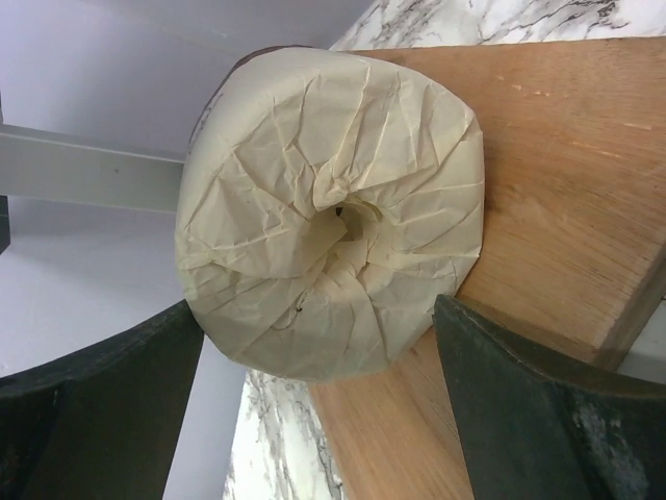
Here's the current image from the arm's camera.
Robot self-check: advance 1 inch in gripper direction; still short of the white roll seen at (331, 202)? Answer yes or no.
No.
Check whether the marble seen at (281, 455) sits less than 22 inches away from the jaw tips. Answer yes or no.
Yes.
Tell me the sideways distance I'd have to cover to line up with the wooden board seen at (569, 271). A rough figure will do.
3 inches right.
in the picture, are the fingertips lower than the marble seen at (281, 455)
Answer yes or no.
No.
